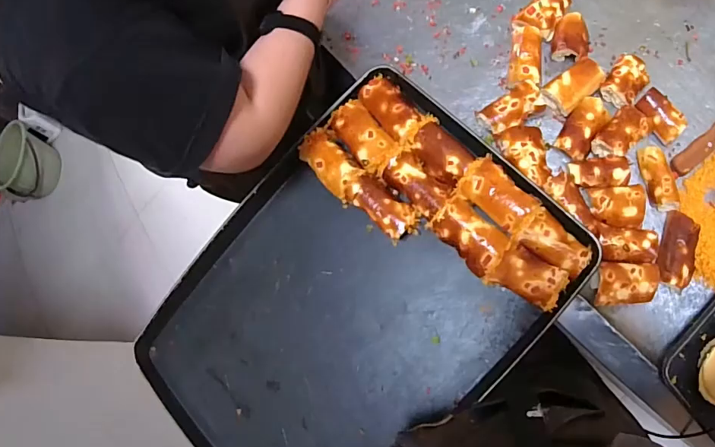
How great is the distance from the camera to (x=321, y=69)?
65.6 cm

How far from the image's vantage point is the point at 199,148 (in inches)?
17.37

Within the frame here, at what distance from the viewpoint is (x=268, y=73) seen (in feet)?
1.553

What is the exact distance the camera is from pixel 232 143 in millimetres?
457

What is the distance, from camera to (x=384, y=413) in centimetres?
56.7

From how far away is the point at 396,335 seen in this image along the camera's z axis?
577 mm

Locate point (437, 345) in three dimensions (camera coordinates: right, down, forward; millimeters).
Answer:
(93, 151, 560)

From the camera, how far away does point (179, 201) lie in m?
1.701

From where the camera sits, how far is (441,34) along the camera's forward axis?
65.3cm

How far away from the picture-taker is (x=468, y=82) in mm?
628
